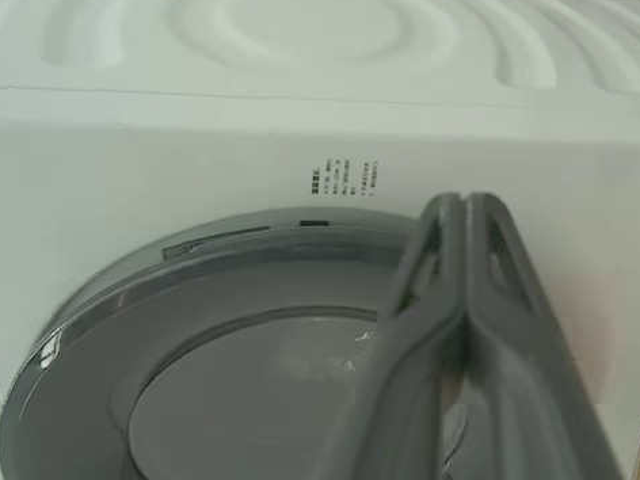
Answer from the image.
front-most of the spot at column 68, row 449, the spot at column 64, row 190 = spot at column 64, row 190
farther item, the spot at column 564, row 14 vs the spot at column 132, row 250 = spot at column 564, row 14
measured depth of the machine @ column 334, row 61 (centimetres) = 54.7
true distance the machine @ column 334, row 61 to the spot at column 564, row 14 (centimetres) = 29.7
